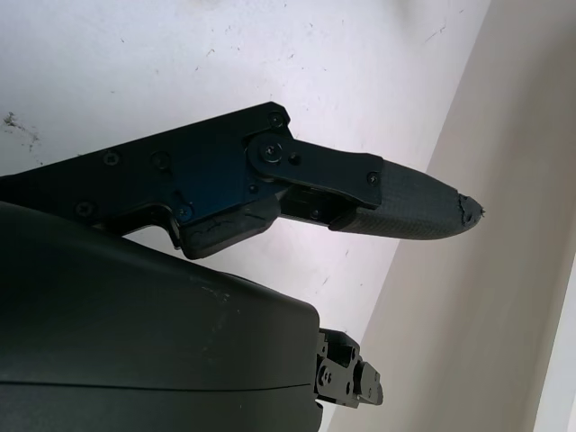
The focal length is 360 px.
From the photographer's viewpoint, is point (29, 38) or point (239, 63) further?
point (239, 63)

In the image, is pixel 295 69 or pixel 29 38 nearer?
pixel 29 38

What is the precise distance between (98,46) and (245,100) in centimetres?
10.5

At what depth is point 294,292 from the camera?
39.5 centimetres

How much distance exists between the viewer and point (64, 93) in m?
0.161

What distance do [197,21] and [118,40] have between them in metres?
0.052

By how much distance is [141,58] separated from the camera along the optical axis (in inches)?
7.31

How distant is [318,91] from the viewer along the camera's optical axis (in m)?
0.328

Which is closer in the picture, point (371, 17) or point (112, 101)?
point (112, 101)

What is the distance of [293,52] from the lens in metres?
0.286

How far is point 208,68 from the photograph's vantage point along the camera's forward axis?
0.222 metres

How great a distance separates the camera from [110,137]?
0.183 m

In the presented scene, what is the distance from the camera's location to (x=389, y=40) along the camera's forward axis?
424mm

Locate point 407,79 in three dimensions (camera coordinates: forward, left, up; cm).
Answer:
(50.7, -16.1, 19.8)

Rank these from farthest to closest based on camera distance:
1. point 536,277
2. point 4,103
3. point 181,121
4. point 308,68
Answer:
point 536,277 > point 308,68 > point 181,121 > point 4,103

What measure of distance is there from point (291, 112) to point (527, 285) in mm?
549

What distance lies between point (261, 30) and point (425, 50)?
0.376 m

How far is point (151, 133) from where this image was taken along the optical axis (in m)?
0.201

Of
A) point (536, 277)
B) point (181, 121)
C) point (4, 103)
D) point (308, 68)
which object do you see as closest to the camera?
point (4, 103)

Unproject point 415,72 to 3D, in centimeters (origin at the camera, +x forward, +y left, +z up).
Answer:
(52.2, -17.7, 21.4)

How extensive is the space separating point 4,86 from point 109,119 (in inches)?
1.74

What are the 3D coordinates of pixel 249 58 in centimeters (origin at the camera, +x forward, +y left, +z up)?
(24.8, 3.2, 11.1)
